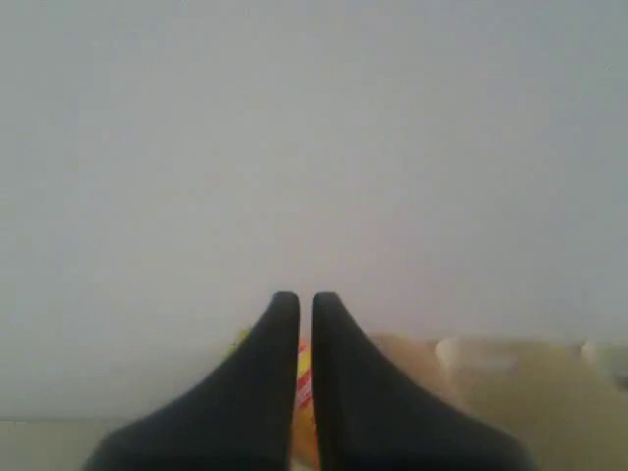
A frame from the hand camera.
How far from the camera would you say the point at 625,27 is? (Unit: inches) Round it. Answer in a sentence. Looking through the camera, the point at 625,27 is about 20 in away.
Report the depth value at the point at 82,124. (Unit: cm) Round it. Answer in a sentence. In this image, the depth of the point at 82,124 is roughly 54 cm.
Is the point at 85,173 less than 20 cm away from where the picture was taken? no
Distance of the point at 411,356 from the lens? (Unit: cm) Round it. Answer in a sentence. The camera is separated from the point at 411,356 by 62 cm.
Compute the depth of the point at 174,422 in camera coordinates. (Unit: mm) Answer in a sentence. Along the camera's viewing axis, the point at 174,422 is 62 mm out.
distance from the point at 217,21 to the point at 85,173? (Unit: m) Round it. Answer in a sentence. The Euclidean distance from the point at 217,21 to the point at 85,173 measures 0.23 m.
